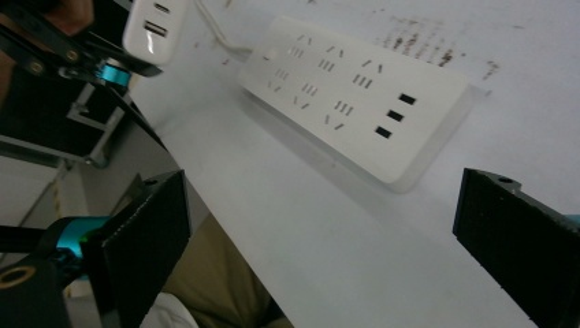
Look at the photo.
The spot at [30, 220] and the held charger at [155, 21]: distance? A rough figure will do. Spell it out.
Three hundred thirty-six centimetres
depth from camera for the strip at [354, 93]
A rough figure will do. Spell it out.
Twenty-three centimetres
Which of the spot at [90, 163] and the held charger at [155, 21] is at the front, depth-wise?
The held charger at [155, 21]
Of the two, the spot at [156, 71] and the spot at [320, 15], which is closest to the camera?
The spot at [156, 71]
